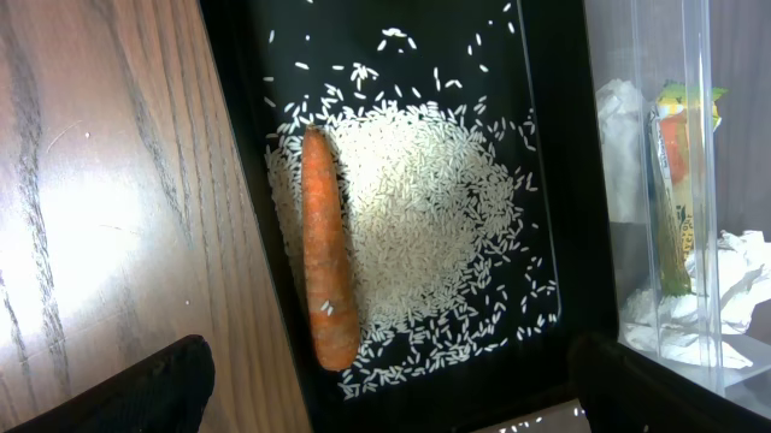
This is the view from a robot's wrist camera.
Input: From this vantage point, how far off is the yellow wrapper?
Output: 9.3 inches
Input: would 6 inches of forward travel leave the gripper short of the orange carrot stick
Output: No
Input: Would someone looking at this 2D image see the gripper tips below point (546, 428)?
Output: No
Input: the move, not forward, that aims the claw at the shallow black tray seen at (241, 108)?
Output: Left: 3.0 inches, up: 1.3 inches
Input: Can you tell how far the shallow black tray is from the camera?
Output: 8.0 inches
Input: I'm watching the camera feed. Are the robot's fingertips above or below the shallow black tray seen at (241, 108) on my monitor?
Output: Below
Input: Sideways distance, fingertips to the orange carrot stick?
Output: Left: 1.2 inches
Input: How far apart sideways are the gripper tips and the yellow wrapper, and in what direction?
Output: Right: 6.9 inches
